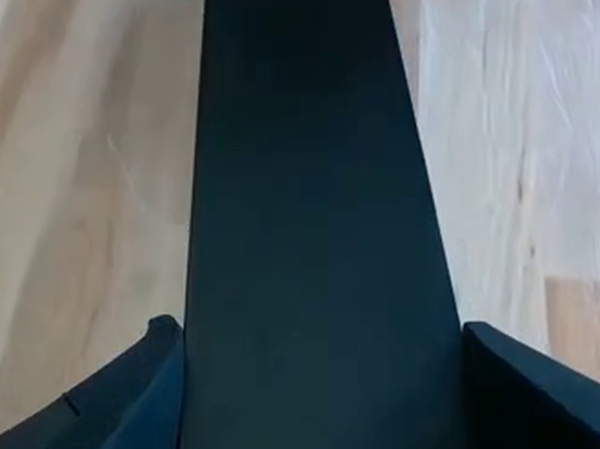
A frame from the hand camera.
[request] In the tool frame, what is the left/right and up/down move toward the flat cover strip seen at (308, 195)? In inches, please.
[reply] Left 0.2 inches and up 1.0 inches
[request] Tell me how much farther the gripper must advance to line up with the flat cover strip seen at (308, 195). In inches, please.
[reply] Around 0.4 inches
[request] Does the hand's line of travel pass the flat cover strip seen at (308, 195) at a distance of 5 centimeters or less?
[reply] Yep
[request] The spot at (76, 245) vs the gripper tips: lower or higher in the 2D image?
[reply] Higher
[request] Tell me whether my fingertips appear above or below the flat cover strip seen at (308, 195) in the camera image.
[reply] Below
